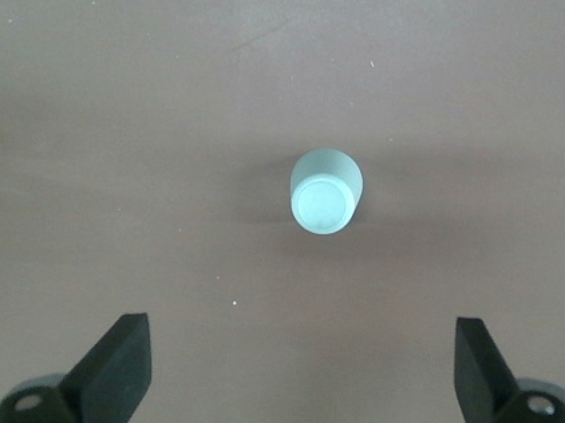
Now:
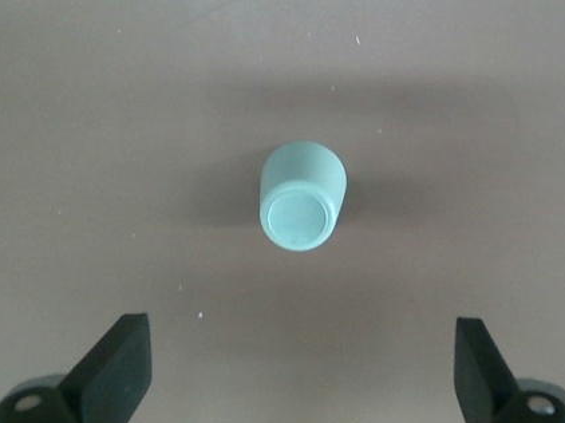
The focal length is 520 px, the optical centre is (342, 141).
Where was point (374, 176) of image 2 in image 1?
[386, 179]
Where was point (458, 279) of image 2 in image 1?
[461, 272]
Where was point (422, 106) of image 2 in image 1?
[426, 119]
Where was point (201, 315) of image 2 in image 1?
[235, 303]
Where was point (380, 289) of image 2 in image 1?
[392, 281]
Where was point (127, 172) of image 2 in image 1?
[178, 174]
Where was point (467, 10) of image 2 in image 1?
[462, 39]
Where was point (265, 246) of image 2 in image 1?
[294, 239]
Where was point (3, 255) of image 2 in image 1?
[69, 246]
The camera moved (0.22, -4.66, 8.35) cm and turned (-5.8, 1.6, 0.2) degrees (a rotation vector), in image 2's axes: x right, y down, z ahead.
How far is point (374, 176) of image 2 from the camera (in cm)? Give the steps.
Match in image 1: (386, 179)
Lens distortion: small
With the camera's turn undone = (386, 179) rotated by (5.8, -1.6, -0.2) degrees = (371, 126)
Shift in y = 126 - 176 = -50 px
Pixels from centre = 126 - 141 = -15 px
Depth = (focal length * move down - pixels from centre * move ahead) / shift = (520 * (-4.66) - (-15) * 8.35) / (-50) = (-2423.2 - (-125.25)) / (-50) = -2297.95 / (-50) = 46.0 cm
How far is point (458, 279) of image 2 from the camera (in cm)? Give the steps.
Match in image 1: (461, 272)
Lens distortion: small
With the camera's turn undone = (461, 272) rotated by (5.8, -1.6, -0.2) degrees = (444, 216)
Shift in y = 216 - 279 = -63 px
Pixels from centre = 216 - 141 = 75 px
Depth = (focal length * move down - pixels from centre * move ahead) / shift = (520 * (-4.66) - 75 * 8.35) / (-63) = (-2423.2 - 626.25) / (-63) = -3049.45 / (-63) = 48.4 cm
